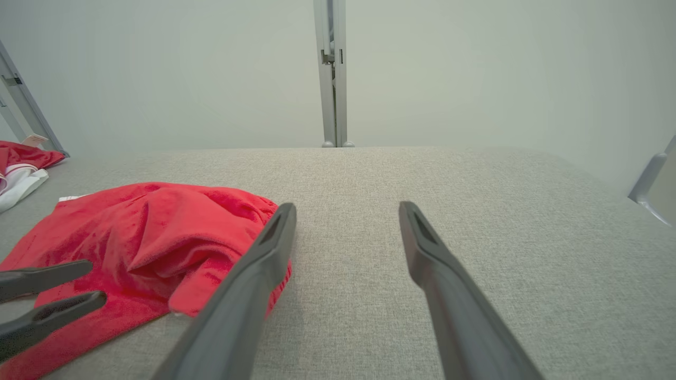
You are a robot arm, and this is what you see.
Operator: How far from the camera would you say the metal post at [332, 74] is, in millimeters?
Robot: 740
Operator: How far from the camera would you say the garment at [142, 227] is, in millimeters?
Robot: 197
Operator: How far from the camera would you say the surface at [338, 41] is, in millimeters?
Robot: 690
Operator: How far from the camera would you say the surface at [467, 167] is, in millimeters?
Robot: 398
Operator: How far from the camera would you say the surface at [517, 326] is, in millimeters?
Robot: 190
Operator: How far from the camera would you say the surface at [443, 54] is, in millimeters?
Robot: 683
